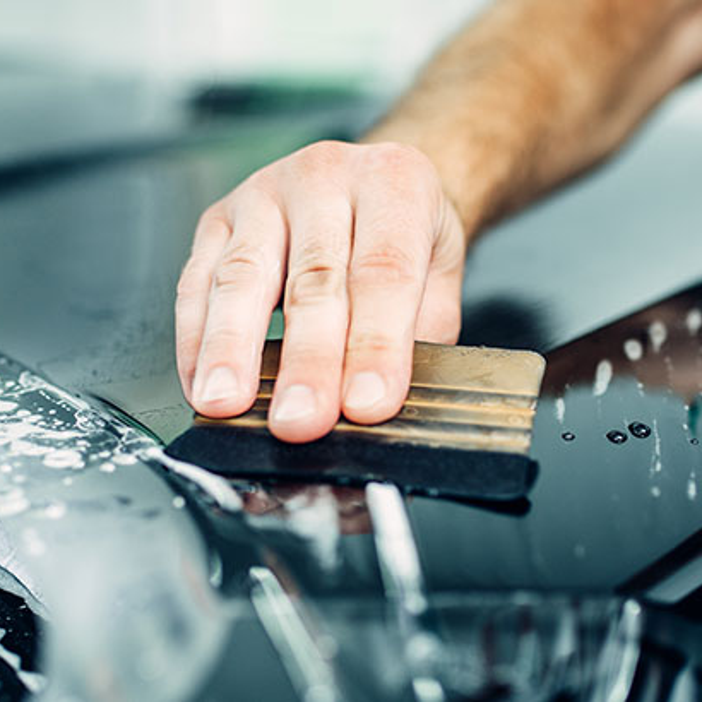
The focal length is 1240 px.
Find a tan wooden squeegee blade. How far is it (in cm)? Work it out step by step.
Position in the image: (439, 399)
Edges: (196, 416), (538, 396)
Size in the image = √((538 − 196)² + (416 − 396)²) = 343 px
Actual size ≈ 9.5 cm
Depth = focal length × actual size ÷ size in the image = 1240 × 9.5 ÷ 343 = 34.3 cm
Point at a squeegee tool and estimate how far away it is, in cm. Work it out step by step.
Position in the image: (406, 447)
Edges: (170, 454), (533, 416)
Size in the image = √((533 − 170)² + (454 − 416)²) = 365 px
Actual size ≈ 9.8 cm
Depth = focal length × actual size ÷ size in the image = 1240 × 9.8 ÷ 365 = 33.3 cm
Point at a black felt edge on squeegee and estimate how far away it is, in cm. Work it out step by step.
Position in the image: (358, 464)
Edges: (166, 447), (533, 478)
Size in the image = √((533 − 166)² + (478 − 447)²) = 368 px
Actual size ≈ 9.6 cm
Depth = focal length × actual size ÷ size in the image = 1240 × 9.6 ÷ 368 = 32.3 cm
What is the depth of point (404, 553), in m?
0.29
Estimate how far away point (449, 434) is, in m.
0.33
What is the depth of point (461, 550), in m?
0.30
